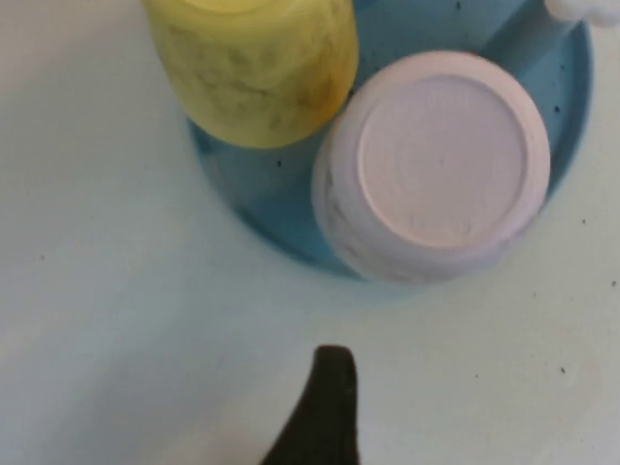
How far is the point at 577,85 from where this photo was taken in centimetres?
32.3

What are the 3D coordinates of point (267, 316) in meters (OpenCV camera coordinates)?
(-0.021, 0.042, 0.330)

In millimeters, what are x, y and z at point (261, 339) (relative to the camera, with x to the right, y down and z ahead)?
(-24, 53, 329)

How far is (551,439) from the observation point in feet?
1.059

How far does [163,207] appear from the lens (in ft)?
1.094

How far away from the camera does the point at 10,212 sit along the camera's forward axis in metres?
0.336

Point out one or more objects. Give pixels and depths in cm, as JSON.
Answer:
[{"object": "yellow plastic cup", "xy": [252, 42], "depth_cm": 19.0}]

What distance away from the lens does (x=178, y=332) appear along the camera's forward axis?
33.1 centimetres

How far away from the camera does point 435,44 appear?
0.326 meters

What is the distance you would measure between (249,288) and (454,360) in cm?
10.6

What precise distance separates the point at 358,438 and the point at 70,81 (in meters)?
0.229

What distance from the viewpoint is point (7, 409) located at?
334 mm

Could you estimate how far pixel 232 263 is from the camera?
331 mm

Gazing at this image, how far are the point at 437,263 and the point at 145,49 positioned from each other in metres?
0.216
